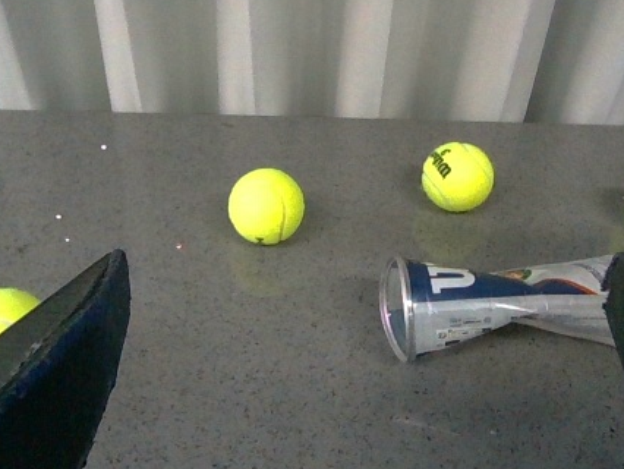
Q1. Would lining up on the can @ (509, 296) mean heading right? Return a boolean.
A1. true

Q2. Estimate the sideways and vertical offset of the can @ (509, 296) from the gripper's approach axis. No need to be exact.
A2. 5 inches right, 8 inches down

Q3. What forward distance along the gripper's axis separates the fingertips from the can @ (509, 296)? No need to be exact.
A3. 8 inches

